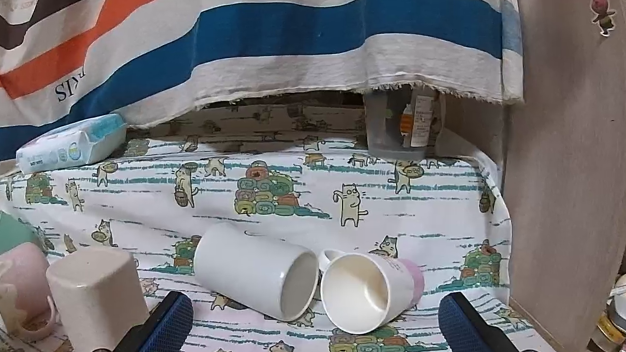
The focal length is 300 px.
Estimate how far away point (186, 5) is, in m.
0.29
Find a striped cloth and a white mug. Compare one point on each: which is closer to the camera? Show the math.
Striped cloth: at (151, 2), depth ~ 29.8 cm
White mug: at (269, 275), depth ~ 26.2 cm
Comparison: 26.2 < 29.8
Closer to the camera: white mug
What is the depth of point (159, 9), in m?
0.30
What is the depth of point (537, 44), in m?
0.23
